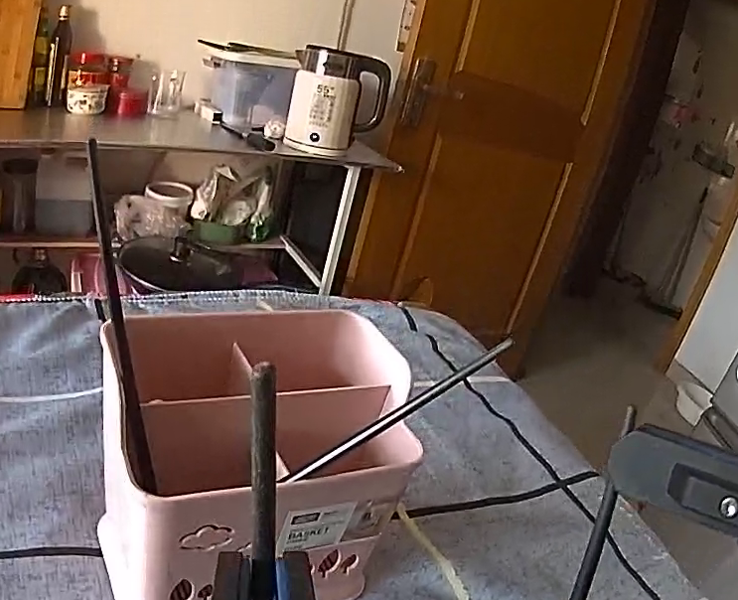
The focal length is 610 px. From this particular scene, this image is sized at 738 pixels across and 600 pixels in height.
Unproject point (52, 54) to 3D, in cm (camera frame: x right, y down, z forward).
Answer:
(-72.8, -63.6, 126.2)

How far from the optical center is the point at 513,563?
384mm

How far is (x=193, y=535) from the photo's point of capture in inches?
9.49

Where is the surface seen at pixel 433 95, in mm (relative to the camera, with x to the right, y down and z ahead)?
(172, -511, 1467)

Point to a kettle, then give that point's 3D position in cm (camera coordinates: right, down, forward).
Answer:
[335, 99], at (-5.9, -42.9, 125.8)

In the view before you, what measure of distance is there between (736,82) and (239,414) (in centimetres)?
380.2

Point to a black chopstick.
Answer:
(262, 452)

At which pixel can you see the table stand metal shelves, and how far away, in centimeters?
(116, 134), 115.4 centimeters

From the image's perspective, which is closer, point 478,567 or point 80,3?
point 478,567

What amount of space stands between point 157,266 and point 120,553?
1.123 m

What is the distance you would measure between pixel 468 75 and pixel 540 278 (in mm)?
758

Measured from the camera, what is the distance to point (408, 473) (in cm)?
29.2

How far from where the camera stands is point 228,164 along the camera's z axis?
1482 mm

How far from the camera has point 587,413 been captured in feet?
7.137

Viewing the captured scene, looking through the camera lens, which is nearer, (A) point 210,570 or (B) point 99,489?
(A) point 210,570

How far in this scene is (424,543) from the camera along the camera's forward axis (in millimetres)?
382

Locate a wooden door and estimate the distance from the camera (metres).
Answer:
[523, 45], 1.507 metres

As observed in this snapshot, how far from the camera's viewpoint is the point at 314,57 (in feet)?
4.071

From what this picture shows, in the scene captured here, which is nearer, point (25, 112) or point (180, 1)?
point (25, 112)

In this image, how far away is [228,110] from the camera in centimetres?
141.3

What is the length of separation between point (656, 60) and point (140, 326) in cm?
333.9

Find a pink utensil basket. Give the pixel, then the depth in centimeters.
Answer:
(189, 516), 23.2 centimeters
